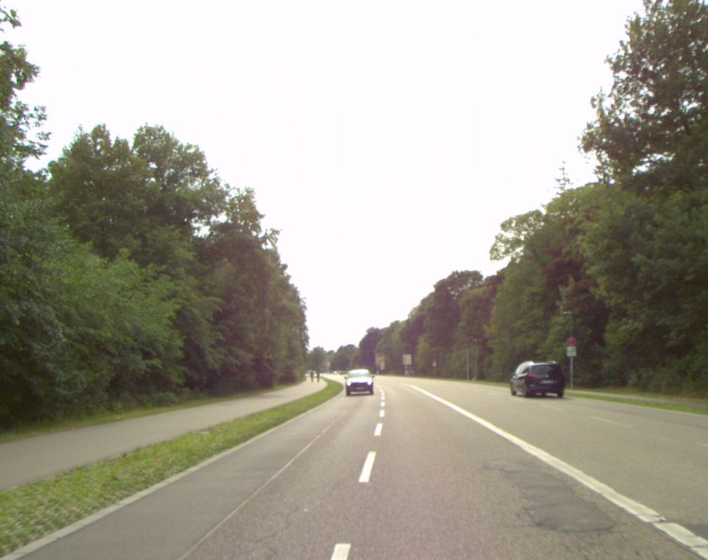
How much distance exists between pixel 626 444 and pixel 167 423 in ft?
47.1

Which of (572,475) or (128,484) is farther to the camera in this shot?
(128,484)

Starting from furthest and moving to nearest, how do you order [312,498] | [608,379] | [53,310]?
1. [608,379]
2. [53,310]
3. [312,498]

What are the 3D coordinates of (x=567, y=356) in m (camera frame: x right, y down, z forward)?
(15.93, 5.67, 43.31)

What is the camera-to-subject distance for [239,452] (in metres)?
12.5

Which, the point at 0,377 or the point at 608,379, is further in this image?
the point at 608,379

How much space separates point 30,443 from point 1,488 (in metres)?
5.94

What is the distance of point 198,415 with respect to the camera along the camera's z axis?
22.6 m

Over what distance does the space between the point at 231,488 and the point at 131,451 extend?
516 centimetres

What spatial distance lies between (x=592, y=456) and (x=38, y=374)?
15.3 m

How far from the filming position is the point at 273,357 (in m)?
48.0

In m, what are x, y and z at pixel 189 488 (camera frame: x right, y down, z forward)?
(-2.50, 3.19, 8.76)

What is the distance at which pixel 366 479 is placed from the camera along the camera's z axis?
8727 millimetres

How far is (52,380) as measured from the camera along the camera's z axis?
56.4 ft

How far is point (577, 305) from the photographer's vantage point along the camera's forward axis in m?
40.7

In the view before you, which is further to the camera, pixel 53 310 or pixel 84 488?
pixel 53 310

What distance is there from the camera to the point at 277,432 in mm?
16640

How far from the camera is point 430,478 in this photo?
28.0 feet

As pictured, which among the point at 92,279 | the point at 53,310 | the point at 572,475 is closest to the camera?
the point at 572,475

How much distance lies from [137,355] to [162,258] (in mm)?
10850

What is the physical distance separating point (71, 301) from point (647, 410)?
19.4m

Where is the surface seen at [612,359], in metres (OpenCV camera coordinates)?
(17.29, 5.38, 38.76)

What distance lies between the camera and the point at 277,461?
36.5 ft
